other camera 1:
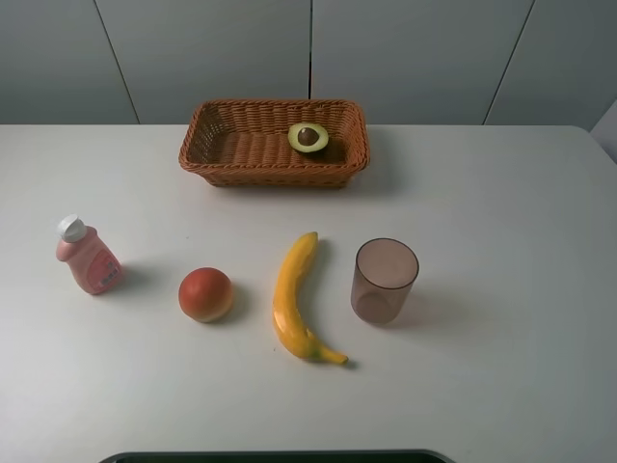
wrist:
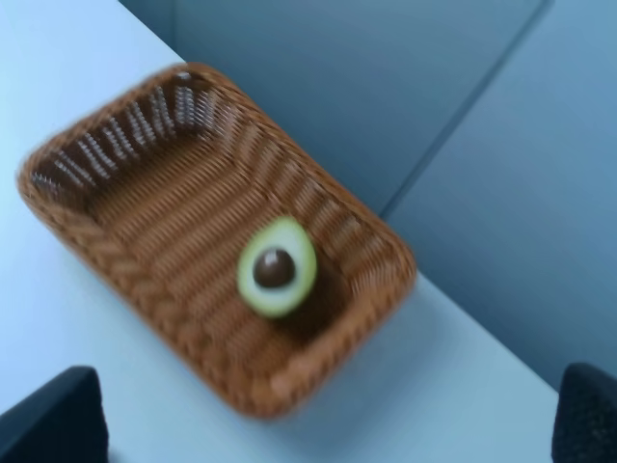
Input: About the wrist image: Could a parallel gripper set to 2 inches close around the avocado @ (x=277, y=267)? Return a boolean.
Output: false
